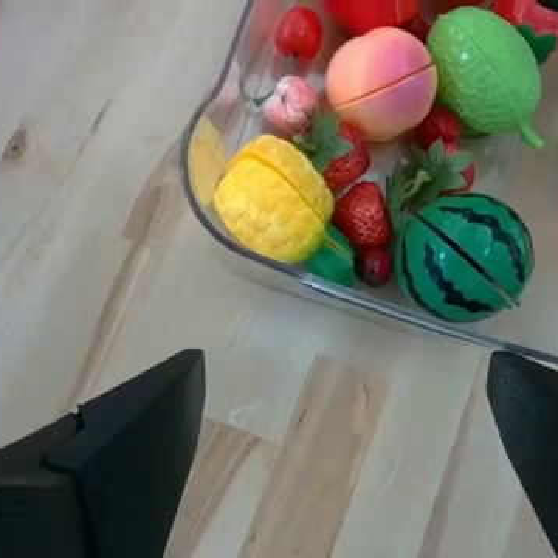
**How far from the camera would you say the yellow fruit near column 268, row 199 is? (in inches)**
8.4

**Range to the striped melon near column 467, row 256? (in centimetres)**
21.9

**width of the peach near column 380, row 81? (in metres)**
0.052

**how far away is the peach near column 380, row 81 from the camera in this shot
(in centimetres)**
22.9

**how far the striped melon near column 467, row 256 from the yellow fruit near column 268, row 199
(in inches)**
3.5

